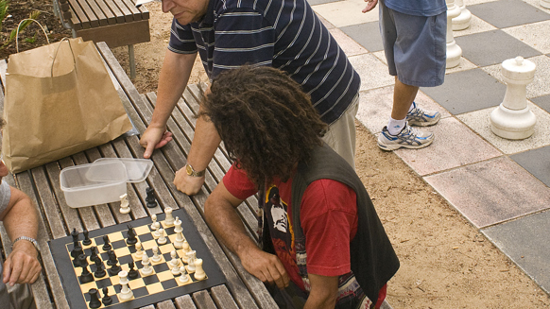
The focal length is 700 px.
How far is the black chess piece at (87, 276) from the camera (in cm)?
234.2
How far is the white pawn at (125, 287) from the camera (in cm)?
226.4
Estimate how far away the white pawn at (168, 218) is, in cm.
260.0
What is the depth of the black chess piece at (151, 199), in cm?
274.8
